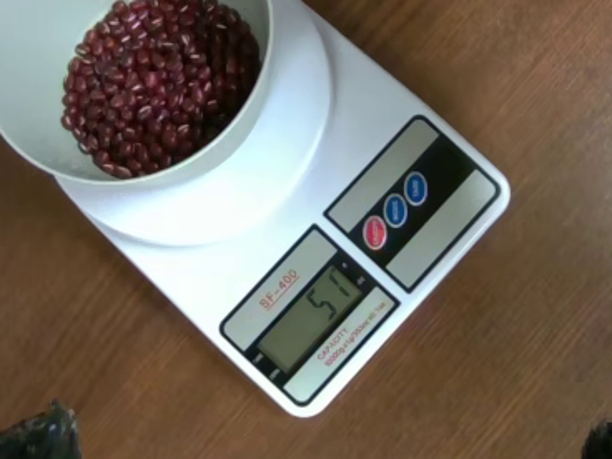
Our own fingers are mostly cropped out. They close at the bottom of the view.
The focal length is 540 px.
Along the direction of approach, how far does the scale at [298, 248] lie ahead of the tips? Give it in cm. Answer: 16.0
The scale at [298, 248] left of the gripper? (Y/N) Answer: Y
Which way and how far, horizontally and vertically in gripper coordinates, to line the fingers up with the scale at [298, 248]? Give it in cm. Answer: 1.9 left and 3.6 down
